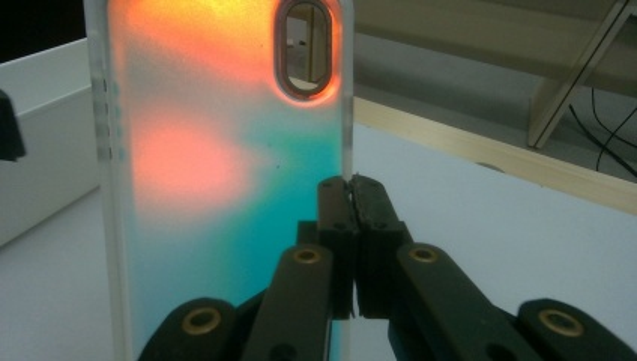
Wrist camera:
<question>Work out whether point [607, 119] or point [50, 289] is the more distant one. Tell me briefly.</question>
<answer>point [607, 119]</answer>
<question>Looking at this photo, would you say point [274, 18] is nearer to the camera than point [531, 24]? Yes or no?</question>
<answer>Yes</answer>
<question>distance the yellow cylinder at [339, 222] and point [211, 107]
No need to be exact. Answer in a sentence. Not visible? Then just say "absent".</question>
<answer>absent</answer>
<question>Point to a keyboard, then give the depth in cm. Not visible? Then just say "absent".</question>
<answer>absent</answer>
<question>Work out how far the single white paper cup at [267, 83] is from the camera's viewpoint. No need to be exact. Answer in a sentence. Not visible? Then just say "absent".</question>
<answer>absent</answer>
<question>what is distance of the case at [209, 187] to the camera
No need to be exact. Tell me briefly. Not visible? Then just say "absent".</question>
<answer>Roughly 13 cm from the viewpoint.</answer>
